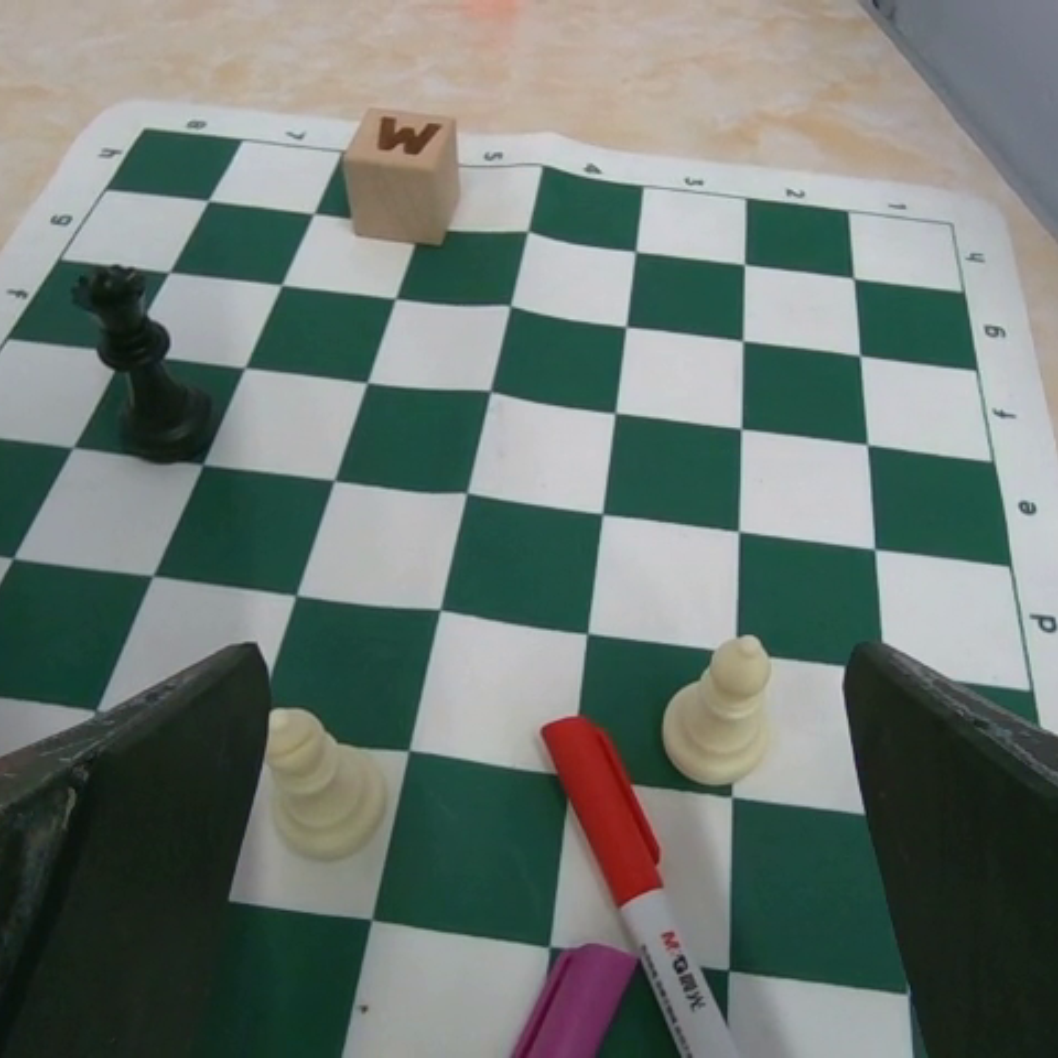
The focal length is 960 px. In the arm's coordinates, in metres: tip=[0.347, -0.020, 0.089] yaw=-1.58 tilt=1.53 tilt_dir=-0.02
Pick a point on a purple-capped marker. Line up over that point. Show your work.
Purple-capped marker: at (563, 1008)
Spot straight below the gripper: (554, 839)
Error right in the image ≈ 0.002 m
Error up in the image ≈ -0.035 m
Image right, in the arm's axes = (cos(yaw), sin(yaw)) = (cos(-1.58), sin(-1.58)) = (-0.009, -1.000)
Image up, in the arm's axes = (-sin(yaw), cos(yaw)) = (1.000, -0.009)
Move = error right × image right + error up × image up = 0.002 × (-0.009, -1.000) + (-0.035) × (1.000, -0.009) = (-0.035, -0.002) m
New position = tip + move = (0.347, -0.020) + (-0.035, -0.002) = (0.312, -0.022) m
Length of the move = √((-0.035)² + (-0.002)²) = 0.035 m
Lined up before the move (within 0.02 m)? 0.035 ≥ 0.02, so no
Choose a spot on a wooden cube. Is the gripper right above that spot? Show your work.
Wooden cube: at (402, 153)
Spot straight below the gripper: (554, 839)
Error right in the image ≈ -0.051 m
Error up in the image ≈ 0.205 m
Image right, in the arm's axes = (cos(yaw), sin(yaw)) = (cos(-1.58), sin(-1.58)) = (-0.009, -1.000)
Image up, in the arm's axes = (-sin(yaw), cos(yaw)) = (1.000, -0.009)
Move = error right × image right + error up × image up = -0.051 × (-0.009, -1.000) + 0.205 × (1.000, -0.009) = (0.205, 0.049) m
New position = tip + move = (0.347, -0.020) + (0.205, 0.049) = (0.552, 0.029) m
Length of the move = √(0.205² + 0.049²) = 0.211 m
Lined up (within 0.02 m)? 0.211 ≥ 0.02, so no
